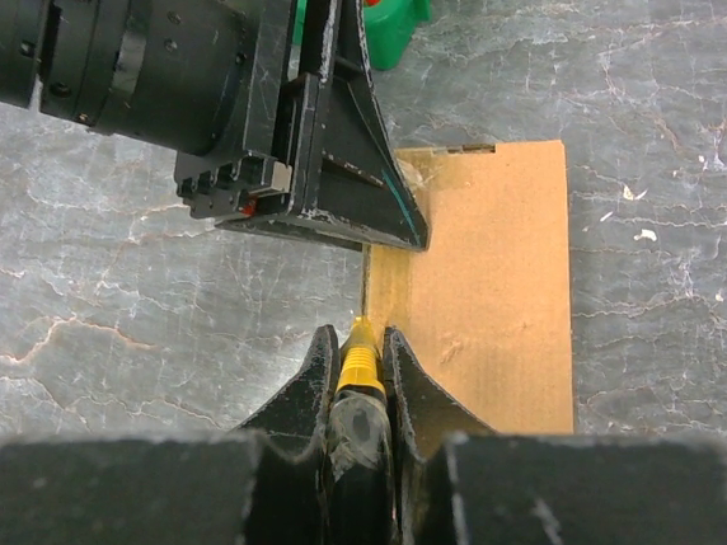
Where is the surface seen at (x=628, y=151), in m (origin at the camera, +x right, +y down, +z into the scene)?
(0.148, -0.067, 0.275)

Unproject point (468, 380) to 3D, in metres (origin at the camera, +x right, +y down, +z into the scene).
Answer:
(0.045, 0.046, 0.209)

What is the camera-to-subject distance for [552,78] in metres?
0.29

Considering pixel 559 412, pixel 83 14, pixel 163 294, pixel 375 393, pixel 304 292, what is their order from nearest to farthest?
pixel 375 393, pixel 83 14, pixel 559 412, pixel 304 292, pixel 163 294

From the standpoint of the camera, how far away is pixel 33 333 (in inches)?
13.36

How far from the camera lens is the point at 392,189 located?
217 millimetres

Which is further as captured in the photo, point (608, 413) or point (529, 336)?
point (608, 413)

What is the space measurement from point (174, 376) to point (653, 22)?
35.7 cm

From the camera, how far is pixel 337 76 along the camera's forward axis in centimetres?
19.4

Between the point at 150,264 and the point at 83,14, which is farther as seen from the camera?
the point at 150,264

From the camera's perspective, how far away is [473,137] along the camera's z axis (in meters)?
0.30

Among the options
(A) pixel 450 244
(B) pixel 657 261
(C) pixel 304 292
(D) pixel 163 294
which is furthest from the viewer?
(D) pixel 163 294

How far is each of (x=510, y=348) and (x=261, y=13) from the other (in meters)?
0.16

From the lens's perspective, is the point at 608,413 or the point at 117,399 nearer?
the point at 608,413

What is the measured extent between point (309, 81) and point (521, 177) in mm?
112

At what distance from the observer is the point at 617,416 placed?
0.803ft

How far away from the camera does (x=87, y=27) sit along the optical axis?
14.4 cm

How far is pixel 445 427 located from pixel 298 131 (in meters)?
0.12

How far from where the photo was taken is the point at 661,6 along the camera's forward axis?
290 millimetres

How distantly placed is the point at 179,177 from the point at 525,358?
0.544 ft

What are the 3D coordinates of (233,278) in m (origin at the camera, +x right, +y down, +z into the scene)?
(-0.082, 0.004, 0.313)

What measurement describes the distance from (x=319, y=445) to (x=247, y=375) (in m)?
0.23

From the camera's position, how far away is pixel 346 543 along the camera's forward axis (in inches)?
2.95
